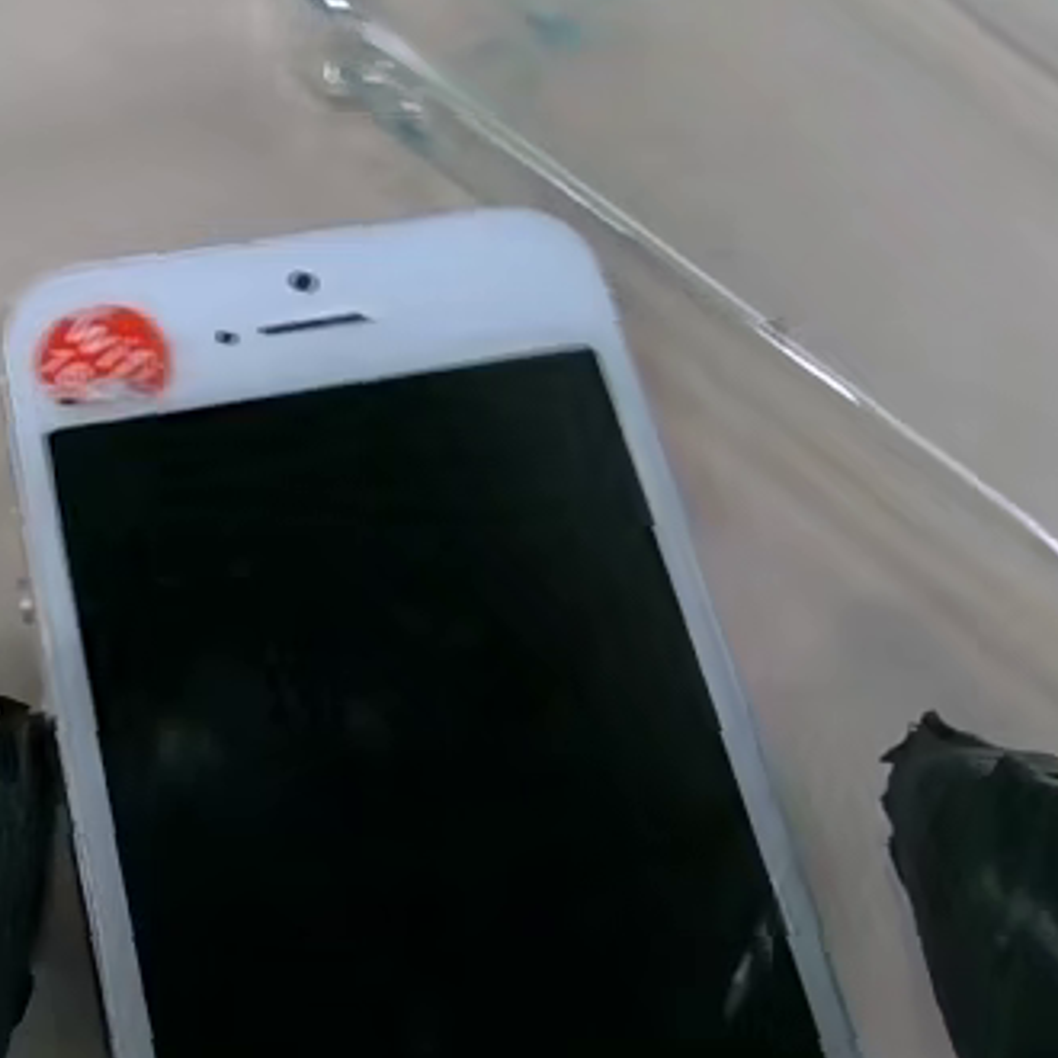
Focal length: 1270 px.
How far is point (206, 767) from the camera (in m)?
0.09
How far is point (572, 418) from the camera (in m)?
0.10
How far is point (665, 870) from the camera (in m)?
0.10
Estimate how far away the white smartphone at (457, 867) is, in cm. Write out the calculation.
True size ≈ 5.3 cm
Edges: (95, 930), (778, 812)
Size in the image = √((778 − 95)² + (930 − 812)²) = 693 px
Distance from the camera = focal length × true size ÷ size in the image = 1270 × 5.3 ÷ 693 = 9.7 cm
